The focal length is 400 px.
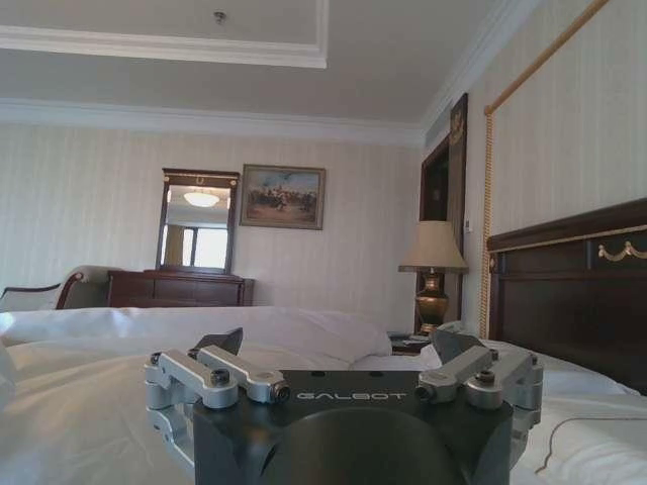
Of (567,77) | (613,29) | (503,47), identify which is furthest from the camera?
(503,47)

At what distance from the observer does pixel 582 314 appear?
4.344 feet

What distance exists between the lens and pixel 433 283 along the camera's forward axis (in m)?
2.448

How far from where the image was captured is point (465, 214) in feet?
8.462

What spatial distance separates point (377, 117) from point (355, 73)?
31.28 inches

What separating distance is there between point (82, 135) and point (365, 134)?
2.753 metres

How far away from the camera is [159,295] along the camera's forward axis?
3237mm

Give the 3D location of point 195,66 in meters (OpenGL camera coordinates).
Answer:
(-0.939, 1.364, -2.995)

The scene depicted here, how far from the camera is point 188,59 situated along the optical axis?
9.473 feet

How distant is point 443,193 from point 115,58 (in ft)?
9.480

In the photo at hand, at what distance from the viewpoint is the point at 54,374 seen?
58.2 cm

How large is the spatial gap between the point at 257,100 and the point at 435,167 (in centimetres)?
168.5

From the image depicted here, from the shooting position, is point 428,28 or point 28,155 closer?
point 428,28

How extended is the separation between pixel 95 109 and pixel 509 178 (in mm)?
3772

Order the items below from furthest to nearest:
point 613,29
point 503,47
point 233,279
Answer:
point 233,279 → point 503,47 → point 613,29

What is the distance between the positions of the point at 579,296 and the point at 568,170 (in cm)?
49.3

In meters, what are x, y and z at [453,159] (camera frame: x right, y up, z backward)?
(0.961, 0.619, -2.834)

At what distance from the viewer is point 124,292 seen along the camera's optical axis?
3.239 meters

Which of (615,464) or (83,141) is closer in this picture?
(615,464)

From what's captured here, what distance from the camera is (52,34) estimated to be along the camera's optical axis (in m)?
2.864

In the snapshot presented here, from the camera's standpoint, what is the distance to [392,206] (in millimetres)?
3792

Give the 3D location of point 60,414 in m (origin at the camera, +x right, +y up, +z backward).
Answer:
(-0.321, -0.210, -0.486)

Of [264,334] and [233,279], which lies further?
[233,279]
